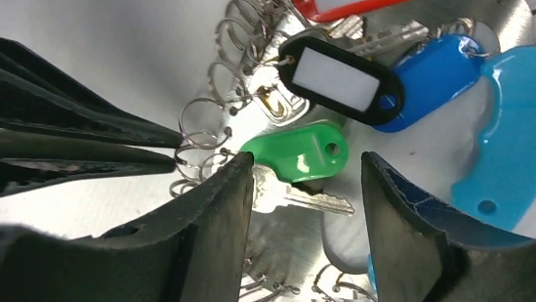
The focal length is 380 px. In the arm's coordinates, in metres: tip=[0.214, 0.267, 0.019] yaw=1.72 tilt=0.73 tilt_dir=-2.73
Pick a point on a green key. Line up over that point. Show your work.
Green key: pixel (309, 152)
Spot straight below the gripper: (309, 156)
Offset right in the image ≈ -0.001 m
Offset up in the image ≈ 0.002 m
Image right, in the arm's axes = (cos(yaw), sin(yaw)) = (cos(1.72), sin(1.72)) = (-0.149, 0.989)
Image up, in the arm's axes = (-sin(yaw), cos(yaw)) = (-0.989, -0.149)
Move = offset right × image right + offset up × image up = -0.001 × (-0.149, 0.989) + 0.002 × (-0.989, -0.149) = (-0.002, -0.001) m
Goal = tip + move = (0.214, 0.267) + (-0.002, -0.001) = (0.212, 0.266) m
Length of the move = √((-0.002)² + (-0.001)²) = 0.002 m
Already lined up (within 0.02 m)? 0.002 < 0.02, so yes
